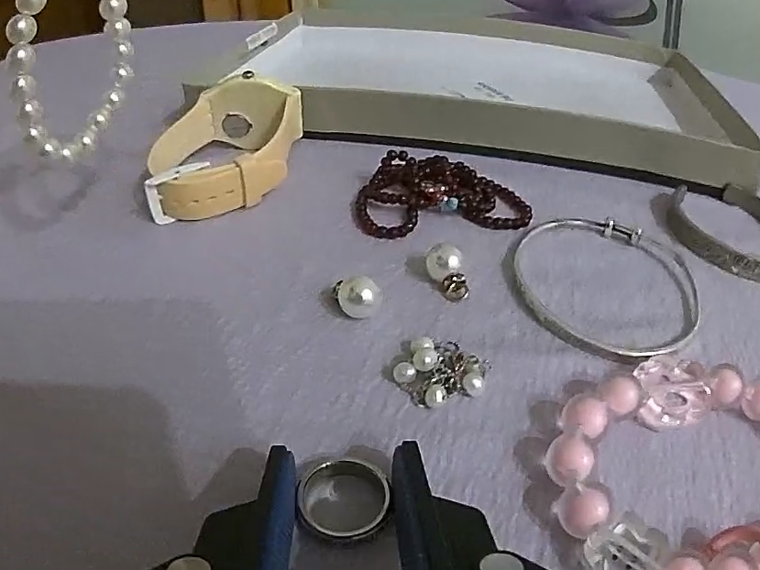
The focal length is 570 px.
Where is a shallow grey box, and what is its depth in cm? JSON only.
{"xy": [602, 104], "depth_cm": 30.2}
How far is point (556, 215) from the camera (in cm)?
21.0
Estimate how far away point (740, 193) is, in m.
0.212
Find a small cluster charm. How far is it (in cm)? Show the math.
Pixel: (435, 372)
Opposite edges: (406, 351), (471, 396)
Size in pixels = √((471 − 406)² + (396 − 351)²) = 79 px
Actual size ≈ 2.1 cm
Depth = focal length × actual size / size in pixels = 570 × 2.1 / 79 = 15.2 cm
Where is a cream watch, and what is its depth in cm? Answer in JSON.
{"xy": [246, 112], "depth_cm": 24.5}
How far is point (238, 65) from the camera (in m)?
0.317
